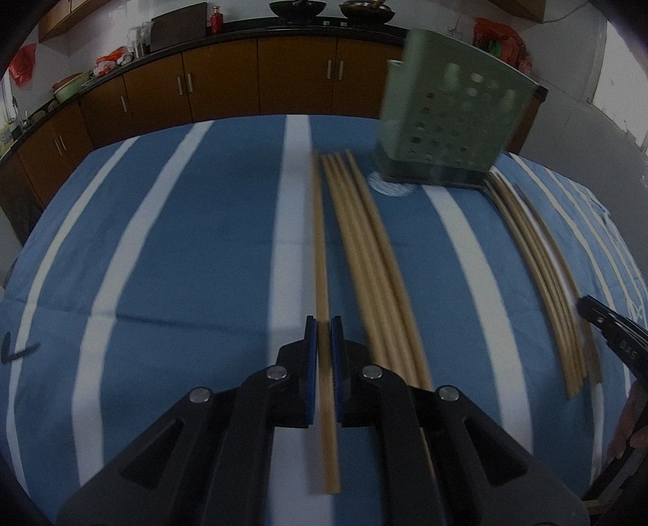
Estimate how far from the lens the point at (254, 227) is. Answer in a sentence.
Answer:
It's 16.7 cm away.
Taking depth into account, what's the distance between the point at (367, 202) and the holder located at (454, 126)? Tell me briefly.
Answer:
Estimated: 10.5 cm.
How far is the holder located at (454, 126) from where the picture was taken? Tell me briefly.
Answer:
16.5 cm, roughly.
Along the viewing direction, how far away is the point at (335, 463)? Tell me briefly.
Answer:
Somewhere near 8.7 cm.
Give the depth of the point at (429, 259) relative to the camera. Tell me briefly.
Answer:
Somewhere near 16.2 cm.
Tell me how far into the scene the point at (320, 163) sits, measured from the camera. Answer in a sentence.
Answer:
The camera is 21.9 cm from the point at (320, 163).
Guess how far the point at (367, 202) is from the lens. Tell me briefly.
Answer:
18.3 cm.
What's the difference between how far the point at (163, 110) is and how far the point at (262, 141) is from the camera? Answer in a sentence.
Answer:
The gap is 68.9 cm.
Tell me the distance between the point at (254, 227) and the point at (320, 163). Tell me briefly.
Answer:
About 9.8 cm, straight-line.
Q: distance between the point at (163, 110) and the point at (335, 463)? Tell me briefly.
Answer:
Approximately 151.1 cm.
